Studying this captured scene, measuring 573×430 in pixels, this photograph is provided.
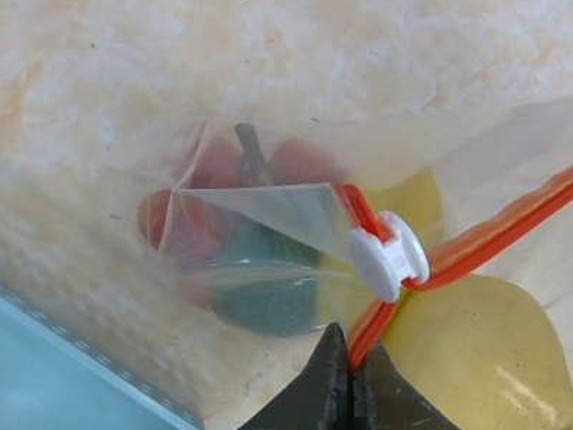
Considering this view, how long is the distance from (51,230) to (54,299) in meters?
0.04

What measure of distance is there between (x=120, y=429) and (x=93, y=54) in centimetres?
23.9

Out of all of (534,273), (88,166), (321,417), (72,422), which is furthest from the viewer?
(534,273)

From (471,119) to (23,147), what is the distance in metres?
0.30

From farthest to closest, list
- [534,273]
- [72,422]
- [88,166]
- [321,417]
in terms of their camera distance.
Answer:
[534,273] → [88,166] → [72,422] → [321,417]

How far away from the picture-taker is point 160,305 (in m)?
0.37

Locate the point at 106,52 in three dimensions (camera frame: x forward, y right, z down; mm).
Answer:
(388, -115, -103)

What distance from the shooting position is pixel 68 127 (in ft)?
1.24

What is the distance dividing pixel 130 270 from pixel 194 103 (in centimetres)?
11.8

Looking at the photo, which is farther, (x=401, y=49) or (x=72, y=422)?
(x=401, y=49)

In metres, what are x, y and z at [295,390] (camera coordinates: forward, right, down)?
(0.098, 0.002, 0.031)

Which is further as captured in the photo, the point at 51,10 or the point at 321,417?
the point at 51,10

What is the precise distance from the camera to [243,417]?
36.7cm

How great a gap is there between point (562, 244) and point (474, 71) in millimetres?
149

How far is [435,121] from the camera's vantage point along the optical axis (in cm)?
41.3

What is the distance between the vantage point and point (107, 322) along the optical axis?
0.36 m

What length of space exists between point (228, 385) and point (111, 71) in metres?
0.22

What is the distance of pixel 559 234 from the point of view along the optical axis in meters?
0.42

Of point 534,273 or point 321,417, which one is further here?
point 534,273

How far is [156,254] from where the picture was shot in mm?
375

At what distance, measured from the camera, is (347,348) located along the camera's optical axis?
0.12m

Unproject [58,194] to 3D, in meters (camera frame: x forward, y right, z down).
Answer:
(0.372, -0.141, -0.012)

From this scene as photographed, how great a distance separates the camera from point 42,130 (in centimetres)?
37.6
